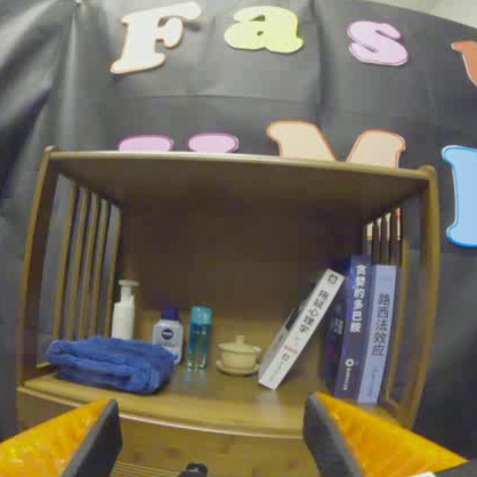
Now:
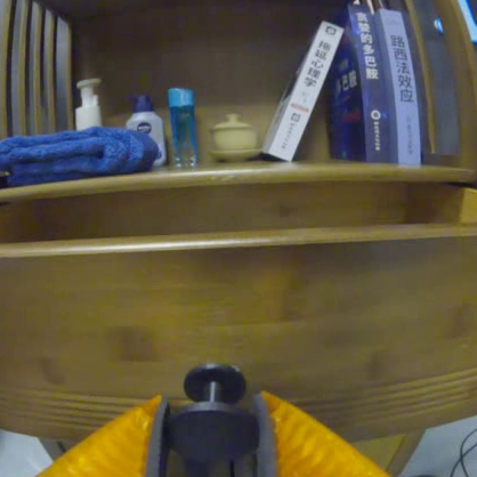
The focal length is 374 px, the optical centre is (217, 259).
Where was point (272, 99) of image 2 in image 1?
[277, 319]
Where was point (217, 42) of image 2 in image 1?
[243, 257]
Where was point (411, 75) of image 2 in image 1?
[387, 331]
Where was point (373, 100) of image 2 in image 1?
[350, 351]
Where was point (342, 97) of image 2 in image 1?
[332, 335]
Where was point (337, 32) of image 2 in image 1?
[337, 281]
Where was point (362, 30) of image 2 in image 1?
[357, 284]
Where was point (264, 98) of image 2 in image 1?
[271, 315]
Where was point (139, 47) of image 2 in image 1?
[178, 249]
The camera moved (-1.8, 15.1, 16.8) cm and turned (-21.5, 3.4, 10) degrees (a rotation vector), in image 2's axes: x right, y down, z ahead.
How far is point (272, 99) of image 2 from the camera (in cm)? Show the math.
Same point in image 1: (277, 319)
Lens distortion: too large to triangulate
Depth ~ 60.6 cm
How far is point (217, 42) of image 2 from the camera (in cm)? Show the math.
Same point in image 1: (243, 257)
Lens distortion: too large to triangulate
Depth ~ 57.2 cm
